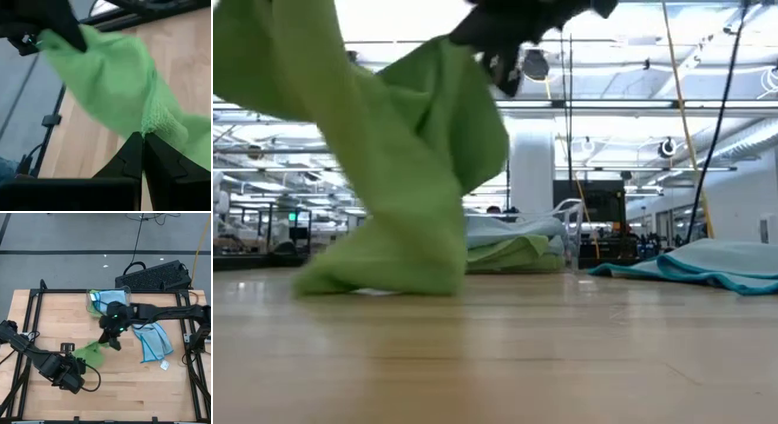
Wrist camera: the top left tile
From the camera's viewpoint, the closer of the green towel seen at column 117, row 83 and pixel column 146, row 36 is the green towel seen at column 117, row 83.
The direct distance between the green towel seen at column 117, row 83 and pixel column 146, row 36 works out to 33.3 cm.
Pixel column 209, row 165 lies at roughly 24.6 cm from the camera.
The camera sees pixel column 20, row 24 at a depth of 18.3 cm.
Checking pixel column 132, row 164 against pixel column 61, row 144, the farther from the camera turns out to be pixel column 61, row 144.
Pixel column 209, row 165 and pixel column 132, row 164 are 23.2 cm apart.
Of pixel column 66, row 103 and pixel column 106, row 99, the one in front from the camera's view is pixel column 106, row 99.
